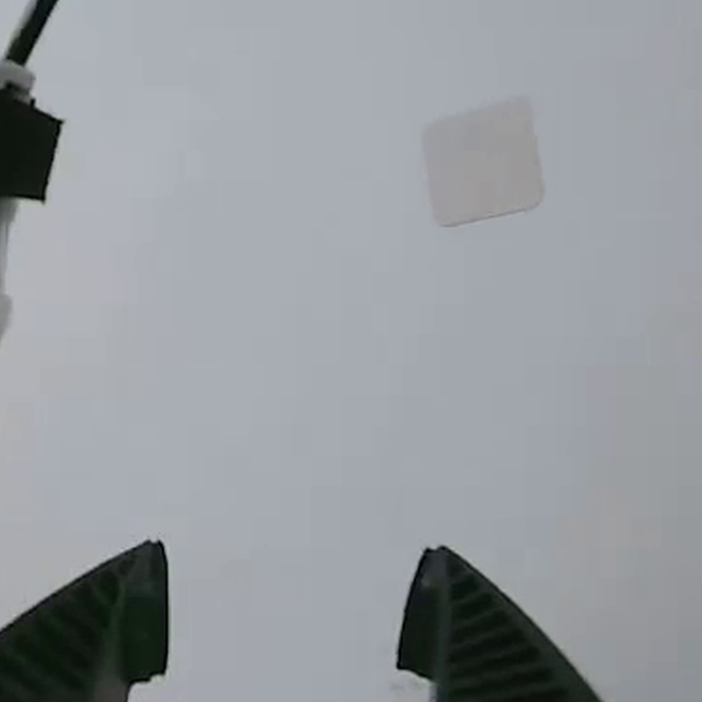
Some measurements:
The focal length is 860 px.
Q: In the robot's view, is the white square at (485, 161) narrower than 3 cm?
A: No.
Q: With the gripper camera fixed, should the white square at (485, 161) be shifted right or left to centre it horizontally?
A: left
